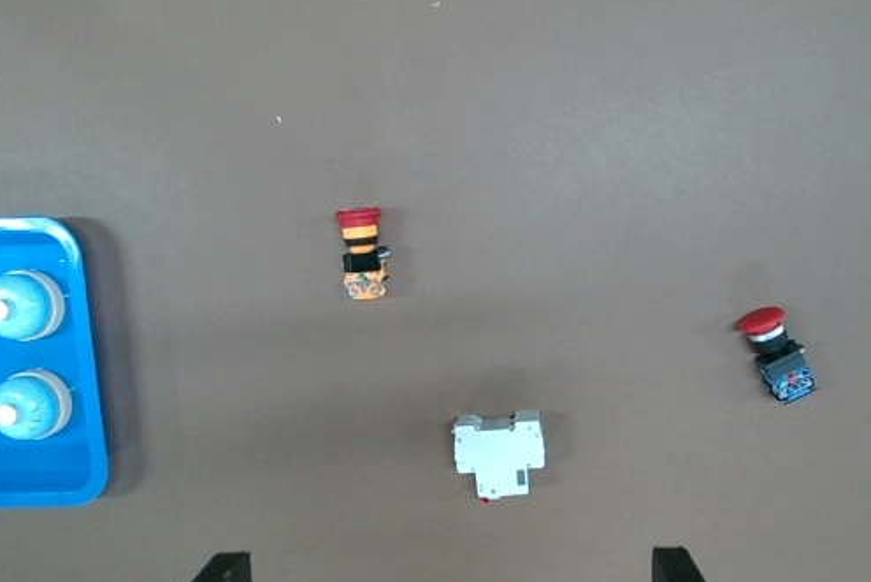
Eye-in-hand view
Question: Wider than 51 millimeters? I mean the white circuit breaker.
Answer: Yes

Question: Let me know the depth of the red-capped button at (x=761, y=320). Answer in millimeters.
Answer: The depth of the red-capped button at (x=761, y=320) is 570 millimeters.

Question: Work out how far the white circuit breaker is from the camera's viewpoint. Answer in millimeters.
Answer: The scene depth at the white circuit breaker is 588 millimeters.

